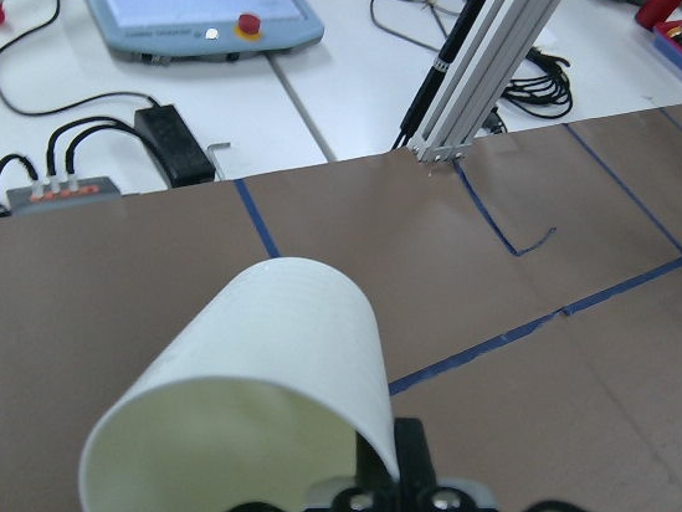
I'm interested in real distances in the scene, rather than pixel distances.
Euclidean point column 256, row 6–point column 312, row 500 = 0.80m
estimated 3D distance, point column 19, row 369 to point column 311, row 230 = 0.26m
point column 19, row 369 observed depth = 0.39m
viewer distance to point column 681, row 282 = 0.65m
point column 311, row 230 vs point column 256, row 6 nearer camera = point column 311, row 230
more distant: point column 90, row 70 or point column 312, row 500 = point column 90, row 70
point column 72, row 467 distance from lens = 0.36m
